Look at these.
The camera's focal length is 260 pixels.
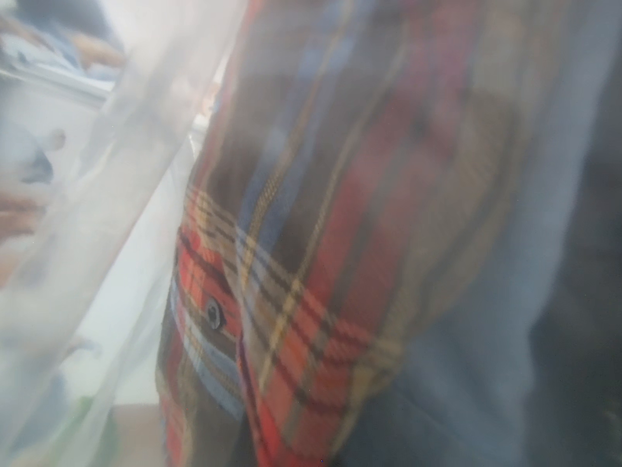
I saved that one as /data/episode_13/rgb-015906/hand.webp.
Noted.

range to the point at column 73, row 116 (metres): 0.522
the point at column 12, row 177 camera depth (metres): 0.455
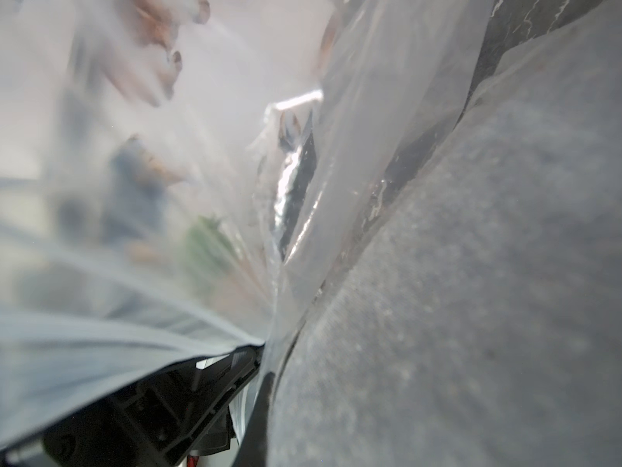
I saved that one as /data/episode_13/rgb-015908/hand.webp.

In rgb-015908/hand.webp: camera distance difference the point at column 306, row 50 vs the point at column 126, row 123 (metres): 0.141
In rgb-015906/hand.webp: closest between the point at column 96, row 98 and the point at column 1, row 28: point at column 1, row 28
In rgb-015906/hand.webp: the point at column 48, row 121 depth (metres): 0.495
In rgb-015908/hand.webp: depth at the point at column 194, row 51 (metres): 0.555
